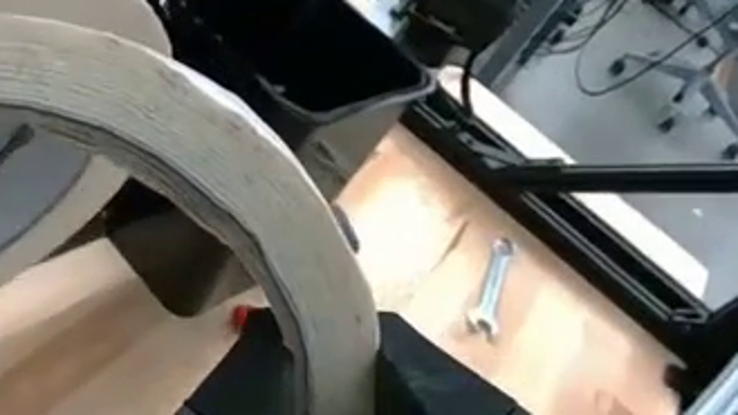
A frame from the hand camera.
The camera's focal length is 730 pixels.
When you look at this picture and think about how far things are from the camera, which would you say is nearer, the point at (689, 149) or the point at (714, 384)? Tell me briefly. The point at (714, 384) is the nearer one.
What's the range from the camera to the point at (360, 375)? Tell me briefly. Maybe 9.0 cm.
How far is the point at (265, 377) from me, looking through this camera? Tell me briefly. Somewhere near 8.0 cm.
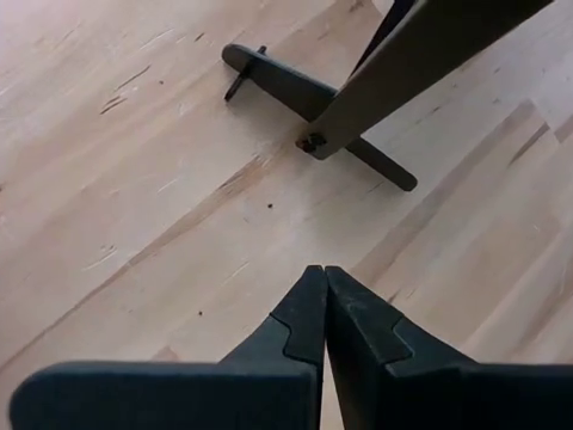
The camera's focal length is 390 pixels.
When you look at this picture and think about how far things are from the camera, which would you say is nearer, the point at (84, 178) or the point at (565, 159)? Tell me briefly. The point at (84, 178) is the nearer one.
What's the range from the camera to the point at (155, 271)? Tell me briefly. Maybe 20.8 cm.
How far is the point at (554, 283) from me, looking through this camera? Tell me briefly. Somewhere near 26.4 cm.
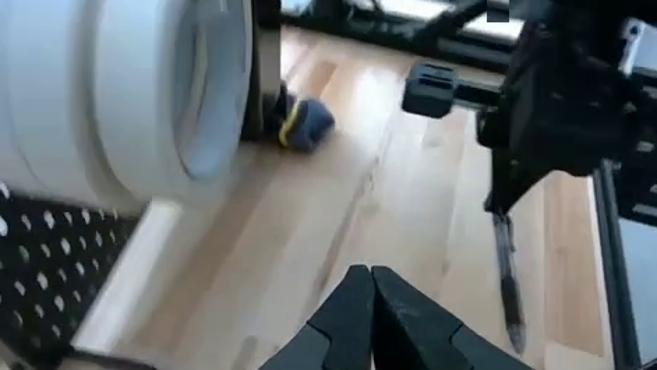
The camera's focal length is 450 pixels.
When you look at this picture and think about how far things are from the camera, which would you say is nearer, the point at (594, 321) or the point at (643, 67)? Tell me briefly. The point at (594, 321) is the nearer one.
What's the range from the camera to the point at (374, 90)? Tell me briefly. Maybe 56.9 cm.
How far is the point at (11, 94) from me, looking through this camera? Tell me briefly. Somewhere near 13.0 cm.
